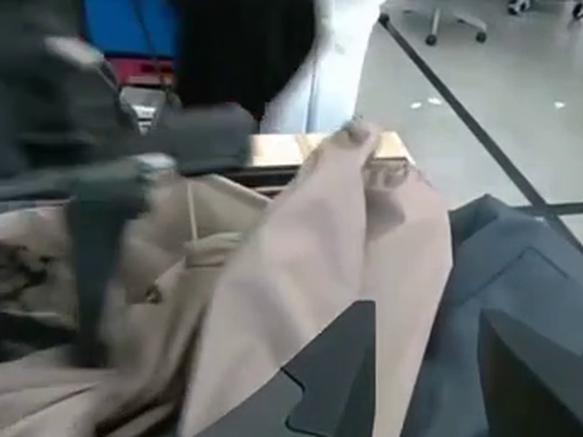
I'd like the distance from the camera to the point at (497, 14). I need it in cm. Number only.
381.8
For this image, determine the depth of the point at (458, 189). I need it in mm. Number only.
2078
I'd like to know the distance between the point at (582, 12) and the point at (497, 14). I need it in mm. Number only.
756
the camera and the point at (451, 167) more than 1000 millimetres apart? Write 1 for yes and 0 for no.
1
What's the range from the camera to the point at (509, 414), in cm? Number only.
8.1
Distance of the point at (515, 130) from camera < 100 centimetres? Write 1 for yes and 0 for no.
0
